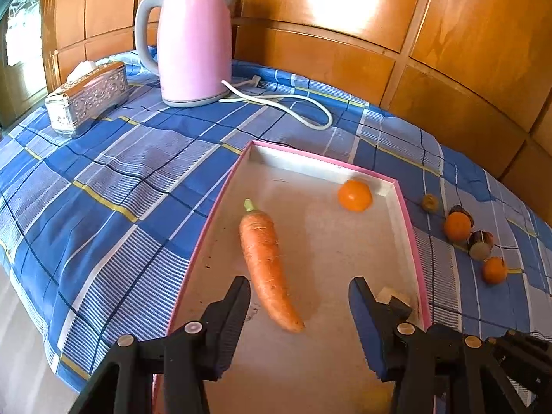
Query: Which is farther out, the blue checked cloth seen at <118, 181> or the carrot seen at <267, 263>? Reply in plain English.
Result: For the blue checked cloth seen at <118, 181> versus the carrot seen at <267, 263>, the deeper object is the blue checked cloth.
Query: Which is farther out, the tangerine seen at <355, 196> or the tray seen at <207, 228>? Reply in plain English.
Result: For the tangerine seen at <355, 196> versus the tray seen at <207, 228>, the deeper object is the tangerine.
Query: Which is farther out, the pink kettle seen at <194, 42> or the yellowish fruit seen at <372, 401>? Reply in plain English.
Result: For the pink kettle seen at <194, 42> versus the yellowish fruit seen at <372, 401>, the deeper object is the pink kettle.
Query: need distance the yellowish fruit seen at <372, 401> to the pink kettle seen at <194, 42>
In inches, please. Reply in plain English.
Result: In the real scene, the yellowish fruit seen at <372, 401> and the pink kettle seen at <194, 42> are separated by 19.7 in, point to point.
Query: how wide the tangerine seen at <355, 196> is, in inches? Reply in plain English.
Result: The tangerine seen at <355, 196> is roughly 1.5 in across.
